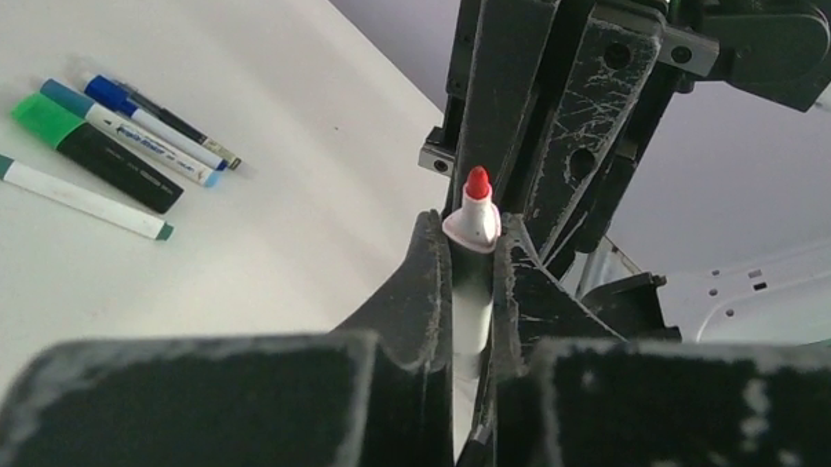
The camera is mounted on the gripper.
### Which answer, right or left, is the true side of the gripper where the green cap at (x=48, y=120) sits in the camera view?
left

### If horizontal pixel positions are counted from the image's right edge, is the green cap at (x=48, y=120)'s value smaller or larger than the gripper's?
larger

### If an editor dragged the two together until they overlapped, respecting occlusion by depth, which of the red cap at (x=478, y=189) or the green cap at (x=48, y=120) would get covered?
the green cap

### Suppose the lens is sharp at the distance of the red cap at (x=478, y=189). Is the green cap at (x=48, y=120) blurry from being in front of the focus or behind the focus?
behind the focus

